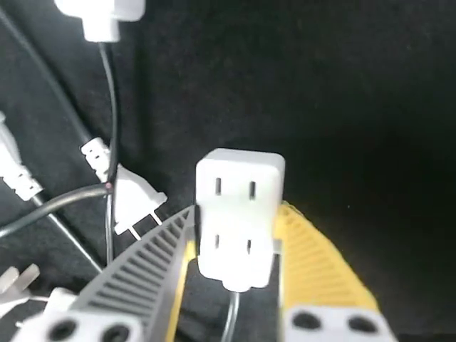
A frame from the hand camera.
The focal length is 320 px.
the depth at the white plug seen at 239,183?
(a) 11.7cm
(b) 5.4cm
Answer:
(a)
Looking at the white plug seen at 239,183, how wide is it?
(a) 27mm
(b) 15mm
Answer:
(a)
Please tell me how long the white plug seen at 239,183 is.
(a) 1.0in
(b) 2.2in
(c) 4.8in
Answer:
(b)
